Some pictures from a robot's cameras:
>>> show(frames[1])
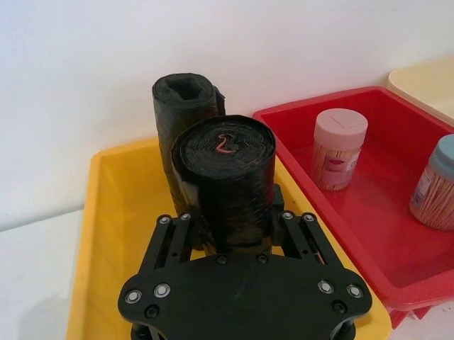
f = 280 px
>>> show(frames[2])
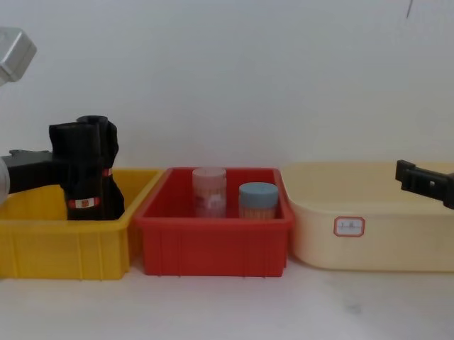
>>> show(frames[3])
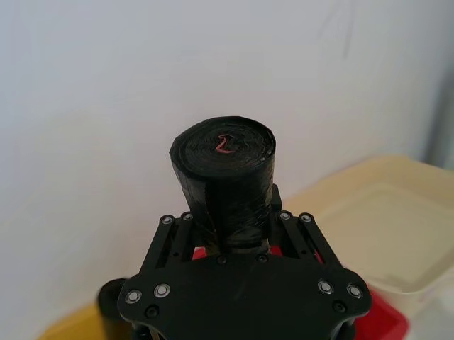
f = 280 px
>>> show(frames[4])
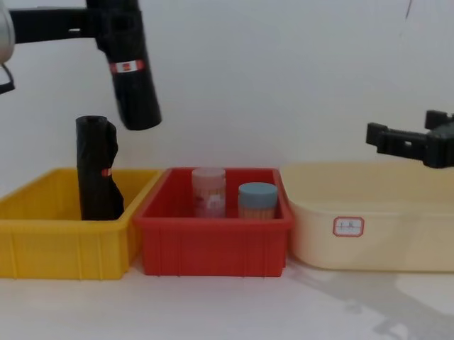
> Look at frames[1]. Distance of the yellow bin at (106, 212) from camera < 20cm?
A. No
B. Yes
A.
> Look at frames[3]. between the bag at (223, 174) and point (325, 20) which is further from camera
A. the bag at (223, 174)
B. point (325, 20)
B.
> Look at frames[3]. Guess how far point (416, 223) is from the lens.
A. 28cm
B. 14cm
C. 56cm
C.
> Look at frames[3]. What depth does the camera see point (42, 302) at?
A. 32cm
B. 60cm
A.
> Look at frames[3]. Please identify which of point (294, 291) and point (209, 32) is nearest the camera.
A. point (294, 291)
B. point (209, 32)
A.
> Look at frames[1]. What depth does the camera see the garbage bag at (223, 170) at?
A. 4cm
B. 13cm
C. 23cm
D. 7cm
B.
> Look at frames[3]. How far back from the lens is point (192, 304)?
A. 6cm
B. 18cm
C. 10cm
C.
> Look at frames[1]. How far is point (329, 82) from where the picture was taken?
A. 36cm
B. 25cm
A.
